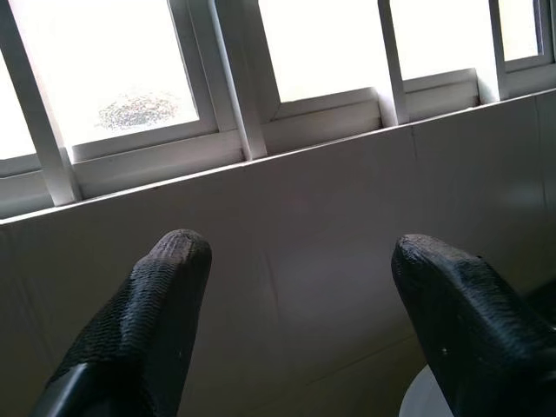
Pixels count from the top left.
**Question:** Find the distance between the spot at pixel (86, 76) and the spot at pixel (261, 297). In meters, please.
**Answer:** 0.288

**Question:** From where this photo was taken, how far away is the spot at pixel (86, 76) (meters)?
**Answer:** 0.364

**Question:** depth of the spot at pixel (403, 135)
In meters, please.
**Answer:** 0.378

